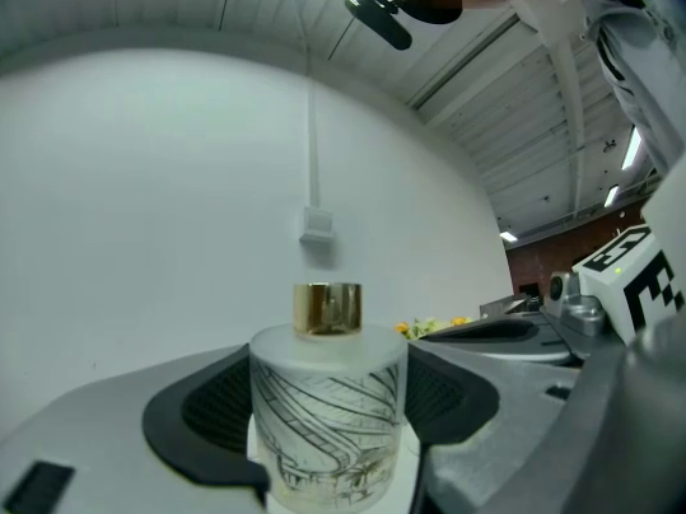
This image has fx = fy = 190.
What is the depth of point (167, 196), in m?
0.356
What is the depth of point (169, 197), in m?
0.359
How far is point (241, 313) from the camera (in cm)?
37.6
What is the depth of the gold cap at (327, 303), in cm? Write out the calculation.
Physical size ≈ 2.1 cm
Endpoints: (327, 283), (327, 335)
Size in pixels = 335 - 283 = 52 px
Depth = focal length · physical size / size in pixels = 190 · 2.1 / 52 = 7.7 cm
